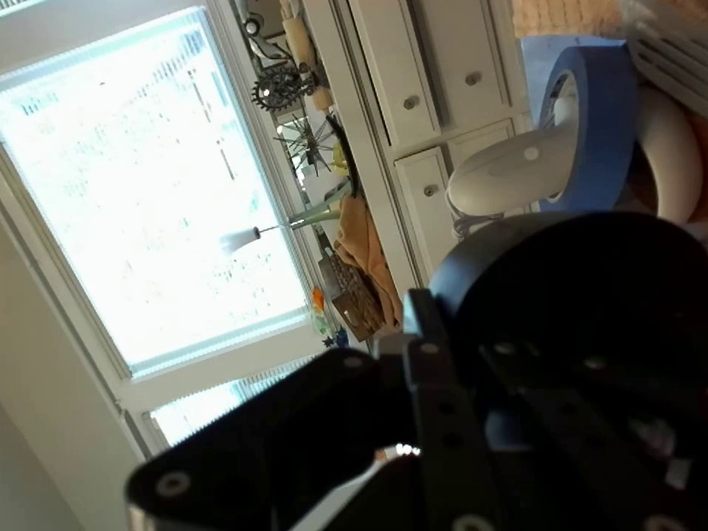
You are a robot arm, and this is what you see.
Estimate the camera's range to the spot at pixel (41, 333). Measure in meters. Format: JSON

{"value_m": 1.96}

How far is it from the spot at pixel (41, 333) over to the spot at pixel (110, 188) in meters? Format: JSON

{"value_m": 0.61}

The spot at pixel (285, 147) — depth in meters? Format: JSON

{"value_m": 1.84}

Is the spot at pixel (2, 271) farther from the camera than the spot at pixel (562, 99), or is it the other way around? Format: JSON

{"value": "spot at pixel (2, 271)"}

